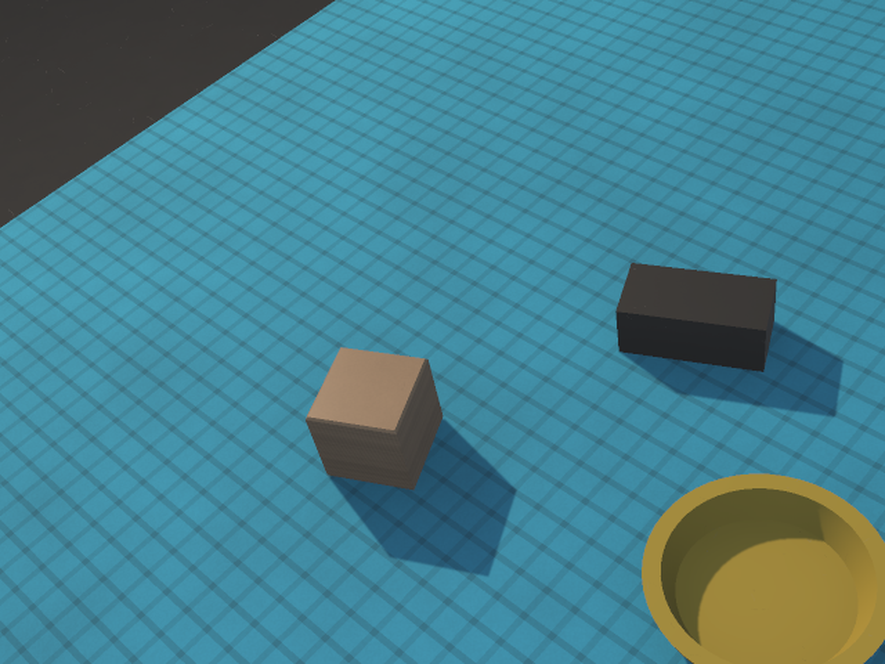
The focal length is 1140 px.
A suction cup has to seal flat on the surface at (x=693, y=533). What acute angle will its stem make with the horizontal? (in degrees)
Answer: 22
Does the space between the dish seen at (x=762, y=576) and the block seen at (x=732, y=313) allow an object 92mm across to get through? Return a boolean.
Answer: false
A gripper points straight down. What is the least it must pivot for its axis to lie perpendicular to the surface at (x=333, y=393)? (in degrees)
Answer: 0
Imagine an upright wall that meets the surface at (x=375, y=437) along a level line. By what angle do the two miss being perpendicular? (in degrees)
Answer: 89
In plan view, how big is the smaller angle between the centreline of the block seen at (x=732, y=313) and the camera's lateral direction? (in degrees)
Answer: 19
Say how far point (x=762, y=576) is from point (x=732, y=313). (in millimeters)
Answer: 85
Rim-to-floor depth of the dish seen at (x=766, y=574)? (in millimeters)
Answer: 10
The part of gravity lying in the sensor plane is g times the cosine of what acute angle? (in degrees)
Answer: 46
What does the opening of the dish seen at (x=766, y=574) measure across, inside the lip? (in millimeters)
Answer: 54
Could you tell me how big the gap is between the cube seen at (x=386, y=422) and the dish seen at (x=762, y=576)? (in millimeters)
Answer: 75
